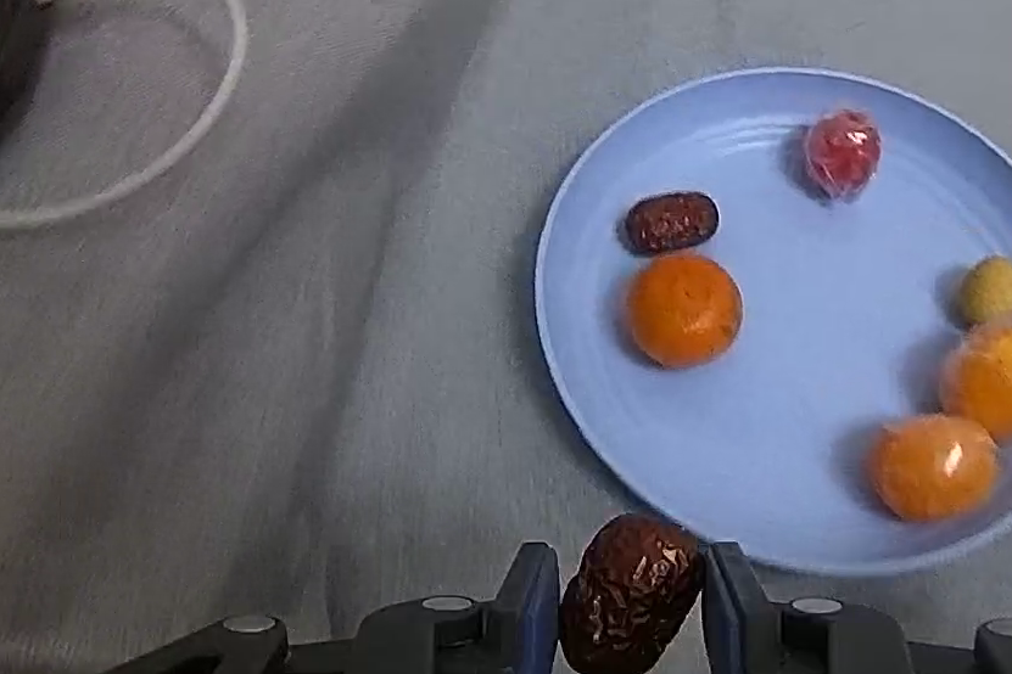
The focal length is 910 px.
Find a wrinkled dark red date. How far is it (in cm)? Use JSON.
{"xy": [631, 617], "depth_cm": 13.4}
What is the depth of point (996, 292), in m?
0.305
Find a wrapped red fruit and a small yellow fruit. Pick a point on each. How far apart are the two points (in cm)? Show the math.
Wrapped red fruit: at (838, 151), depth ~ 32.5 cm
Small yellow fruit: at (993, 291), depth ~ 30.6 cm
Gap across the image ~ 7.4 cm
Depth gap = 32.5 - 30.6 = 1.9 cm
Straight-line distance = sqrt(gap across the image**2 + depth gap**2) = sqrt(7.4**2 + 1.9**2) = 7.6 cm
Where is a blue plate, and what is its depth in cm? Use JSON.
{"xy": [576, 313], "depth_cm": 30.7}
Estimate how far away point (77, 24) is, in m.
0.176
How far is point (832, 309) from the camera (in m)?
0.320
